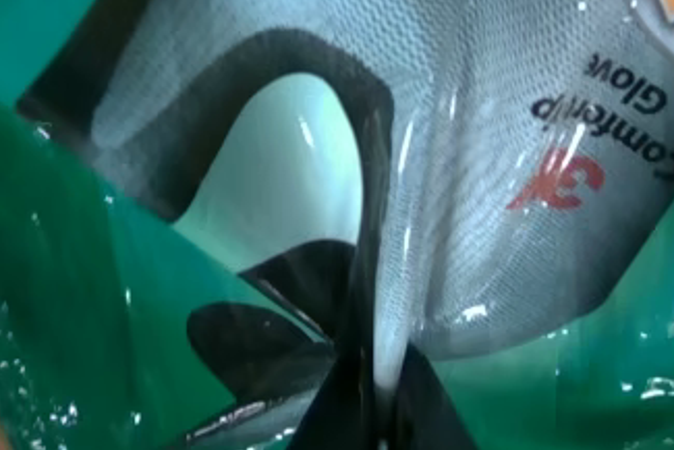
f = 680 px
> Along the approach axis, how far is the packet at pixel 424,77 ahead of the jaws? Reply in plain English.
The axial distance from the jaws to the packet at pixel 424,77 is 0.8 centimetres.
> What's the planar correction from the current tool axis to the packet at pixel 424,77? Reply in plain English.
To center the packet at pixel 424,77 on the tool axis, the gripper moves 0.5 centimetres right and 4.3 centimetres up.
